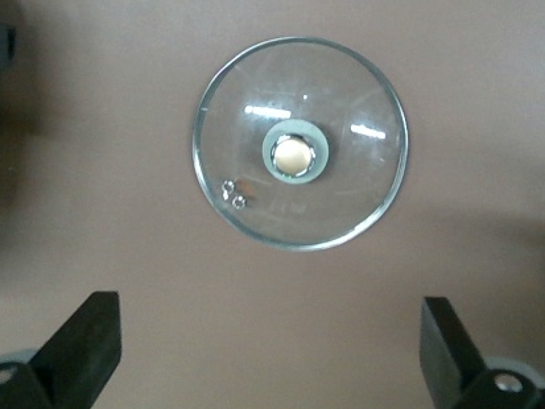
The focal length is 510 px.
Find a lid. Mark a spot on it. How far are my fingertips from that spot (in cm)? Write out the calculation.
Where the fingertips would meet: at (271, 324), depth ~ 16.4 cm
Lid: at (301, 132), depth ~ 53.5 cm
Ahead = object depth - fingertip depth = 53.5 - 16.4 = 37.1 cm
Right of the fingertips ~ 0.8 cm
Down from the fingertips ~ -6.1 cm
Total distance = sqrt(ahead**2 + right**2 + down**2) = sqrt(37.1**2 + 0.8**2 + (-6.1)**2) = 37.6 cm
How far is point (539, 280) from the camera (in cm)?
57.7
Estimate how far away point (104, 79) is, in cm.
58.4
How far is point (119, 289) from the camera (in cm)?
61.6
